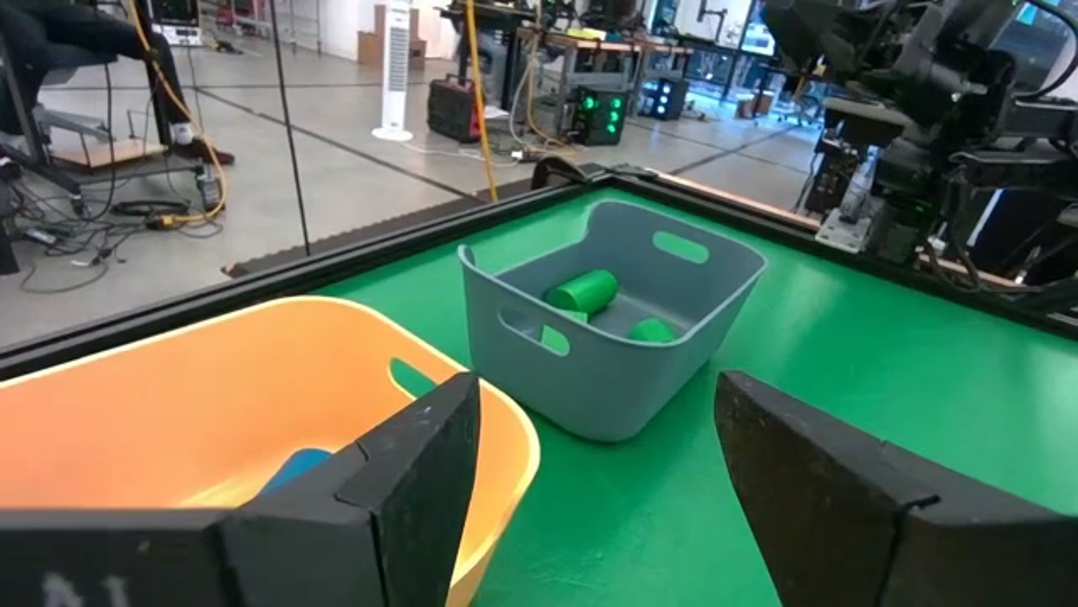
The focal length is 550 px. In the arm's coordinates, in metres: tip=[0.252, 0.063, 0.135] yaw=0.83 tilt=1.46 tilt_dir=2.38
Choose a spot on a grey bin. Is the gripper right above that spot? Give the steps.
Grey bin: at (676, 365)
Spot straight below the gripper: below the image
Offset right in the image ≈ 0.077 m
Offset up in the image ≈ 0.163 m
Image right, in the arm's axes = (cos(yaw), sin(yaw)) = (cos(0.83), sin(0.83)) = (0.675, 0.738)
Image up, in the arm's axes = (-sin(yaw), cos(yaw)) = (-0.738, 0.675)
Move = offset right · image right + offset up · image up = 0.077 · (0.675, 0.738) + 0.163 · (-0.738, 0.675) = (-0.068, 0.167) m
Goal = tip + move = (0.252, 0.063) + (-0.068, 0.167) = (0.184, 0.230) m
Length of the move = √((-0.068)² + 0.167²) = 0.180 m
Lined up (within 0.02 m)? 0.180 ≥ 0.02, so no
